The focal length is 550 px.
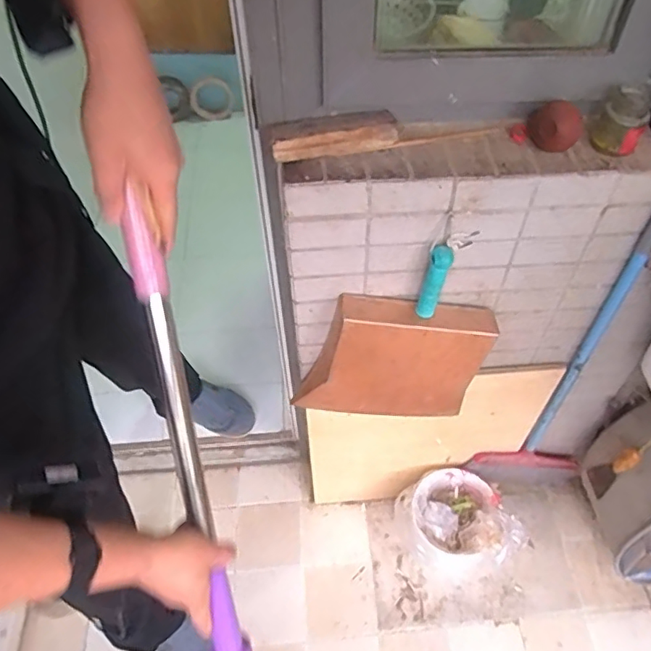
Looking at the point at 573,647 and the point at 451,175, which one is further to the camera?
the point at 573,647

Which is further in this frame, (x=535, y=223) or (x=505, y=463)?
(x=505, y=463)

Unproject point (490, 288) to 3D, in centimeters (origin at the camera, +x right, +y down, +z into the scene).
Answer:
(23.2, -5.2, 75.7)

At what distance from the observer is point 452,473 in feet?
3.768

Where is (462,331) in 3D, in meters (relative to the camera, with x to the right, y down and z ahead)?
(0.191, 0.009, 0.749)

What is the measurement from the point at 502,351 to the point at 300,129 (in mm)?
481

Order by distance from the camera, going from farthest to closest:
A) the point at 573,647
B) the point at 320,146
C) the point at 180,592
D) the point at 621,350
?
1. the point at 573,647
2. the point at 621,350
3. the point at 320,146
4. the point at 180,592

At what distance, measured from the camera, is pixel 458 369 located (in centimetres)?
81.7

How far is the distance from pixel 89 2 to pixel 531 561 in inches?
49.85

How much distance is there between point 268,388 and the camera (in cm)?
146.9

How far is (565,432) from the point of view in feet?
3.729

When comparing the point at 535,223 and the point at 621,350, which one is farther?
the point at 621,350

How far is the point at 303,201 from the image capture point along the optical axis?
2.060 ft

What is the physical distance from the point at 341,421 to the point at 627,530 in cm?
53.9

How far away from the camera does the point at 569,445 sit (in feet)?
3.830

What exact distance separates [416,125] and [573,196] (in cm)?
20.3

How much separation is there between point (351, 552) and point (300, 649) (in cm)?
21.7

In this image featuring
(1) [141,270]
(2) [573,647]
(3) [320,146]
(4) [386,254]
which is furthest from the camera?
(2) [573,647]

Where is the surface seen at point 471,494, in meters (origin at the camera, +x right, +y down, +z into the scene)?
(0.310, 0.356, 1.135)

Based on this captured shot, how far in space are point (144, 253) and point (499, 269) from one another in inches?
18.24

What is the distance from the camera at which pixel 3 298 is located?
0.437 m

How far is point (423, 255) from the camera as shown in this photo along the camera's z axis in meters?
0.705

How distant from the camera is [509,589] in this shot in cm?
116.2
